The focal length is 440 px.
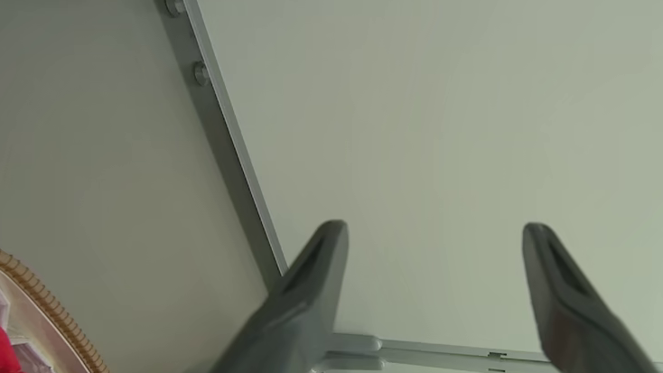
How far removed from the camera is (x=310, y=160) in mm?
707

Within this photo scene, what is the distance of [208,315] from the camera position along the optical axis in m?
0.775

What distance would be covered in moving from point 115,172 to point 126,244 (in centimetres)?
9.4

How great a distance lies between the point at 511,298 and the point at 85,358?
61.7 centimetres

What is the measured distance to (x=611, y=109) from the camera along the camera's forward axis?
499mm

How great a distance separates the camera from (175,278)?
709 millimetres

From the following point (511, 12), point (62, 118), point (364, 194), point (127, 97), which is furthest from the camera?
point (364, 194)

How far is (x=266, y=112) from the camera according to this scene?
2.257ft

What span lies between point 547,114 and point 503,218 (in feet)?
0.593

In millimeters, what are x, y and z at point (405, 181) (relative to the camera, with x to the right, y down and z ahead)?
(115, -9, 670)

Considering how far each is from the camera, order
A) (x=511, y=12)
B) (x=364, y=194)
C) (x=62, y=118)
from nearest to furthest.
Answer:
1. (x=511, y=12)
2. (x=62, y=118)
3. (x=364, y=194)

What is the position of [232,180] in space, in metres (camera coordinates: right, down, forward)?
(-0.167, -0.011, 0.825)

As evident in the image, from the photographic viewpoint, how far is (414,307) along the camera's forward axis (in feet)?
2.689

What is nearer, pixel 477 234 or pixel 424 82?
pixel 424 82

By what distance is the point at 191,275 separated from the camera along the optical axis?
74.0 cm

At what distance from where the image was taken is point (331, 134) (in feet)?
2.193

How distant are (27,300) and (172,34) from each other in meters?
0.452

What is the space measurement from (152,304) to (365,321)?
1.303 feet

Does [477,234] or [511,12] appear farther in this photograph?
[477,234]

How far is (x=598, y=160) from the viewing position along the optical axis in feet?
1.772

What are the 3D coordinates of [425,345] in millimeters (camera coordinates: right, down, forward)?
(194, 328, 874)

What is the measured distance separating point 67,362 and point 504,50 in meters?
0.545

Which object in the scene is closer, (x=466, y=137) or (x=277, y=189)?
(x=466, y=137)
